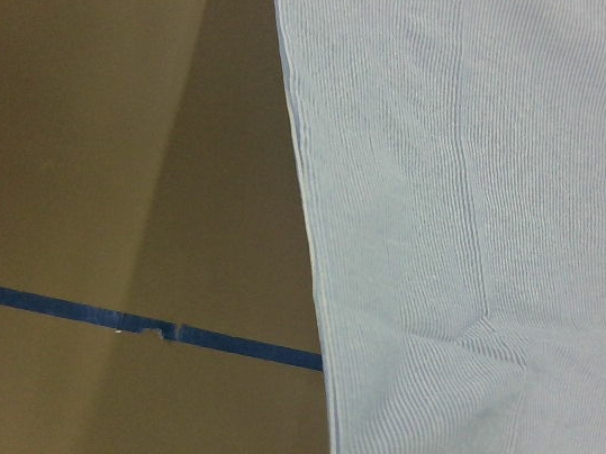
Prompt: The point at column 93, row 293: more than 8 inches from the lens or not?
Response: yes

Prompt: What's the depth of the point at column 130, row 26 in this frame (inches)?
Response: 11.4 inches

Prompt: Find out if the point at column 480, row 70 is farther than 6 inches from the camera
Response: yes

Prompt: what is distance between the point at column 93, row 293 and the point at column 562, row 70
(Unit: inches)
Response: 11.6 inches

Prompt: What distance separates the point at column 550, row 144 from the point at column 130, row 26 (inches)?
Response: 9.6 inches

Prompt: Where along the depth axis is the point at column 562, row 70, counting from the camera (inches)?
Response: 11.9 inches

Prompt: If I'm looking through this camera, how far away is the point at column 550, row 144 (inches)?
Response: 11.6 inches

